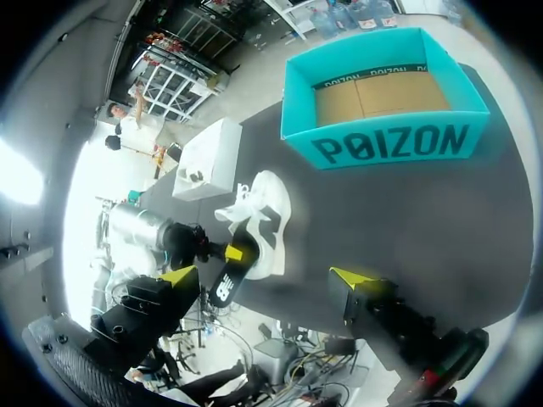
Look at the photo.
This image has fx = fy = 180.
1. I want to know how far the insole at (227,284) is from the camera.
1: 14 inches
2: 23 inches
1
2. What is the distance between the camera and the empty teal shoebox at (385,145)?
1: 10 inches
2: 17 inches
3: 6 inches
1
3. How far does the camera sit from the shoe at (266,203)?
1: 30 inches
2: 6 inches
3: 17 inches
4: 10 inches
3
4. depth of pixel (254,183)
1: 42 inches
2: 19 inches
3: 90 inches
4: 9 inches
2
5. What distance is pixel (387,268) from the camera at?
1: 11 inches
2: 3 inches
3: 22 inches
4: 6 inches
1
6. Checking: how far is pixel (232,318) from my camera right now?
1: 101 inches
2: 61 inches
2
